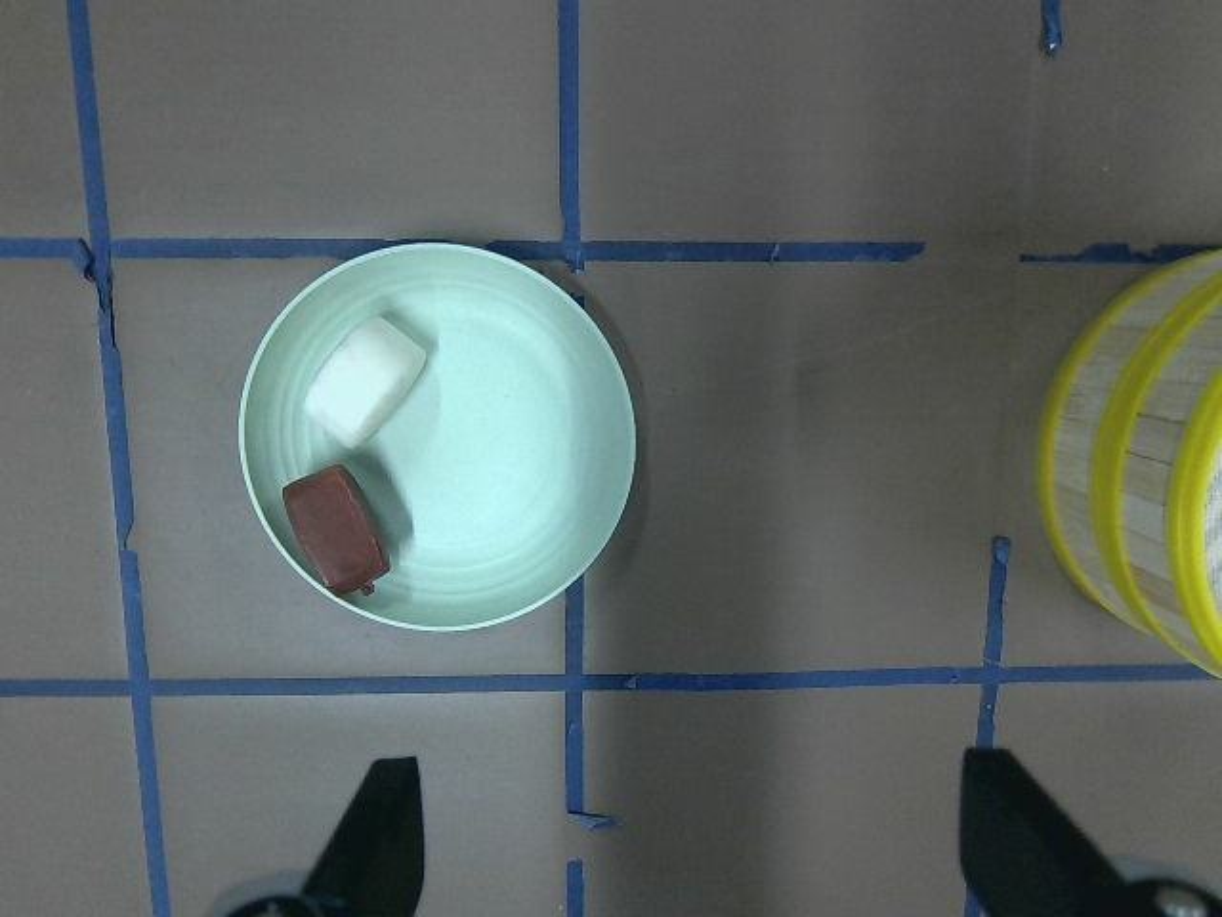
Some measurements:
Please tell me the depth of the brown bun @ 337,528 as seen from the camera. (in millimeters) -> 455 millimeters
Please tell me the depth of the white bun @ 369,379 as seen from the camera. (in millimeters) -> 453 millimeters
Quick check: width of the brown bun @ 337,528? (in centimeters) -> 4.0 centimeters
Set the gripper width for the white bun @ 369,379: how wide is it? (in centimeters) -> 4.2 centimeters
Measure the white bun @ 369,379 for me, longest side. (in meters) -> 0.064 meters
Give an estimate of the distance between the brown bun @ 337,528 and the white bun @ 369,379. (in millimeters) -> 78 millimeters
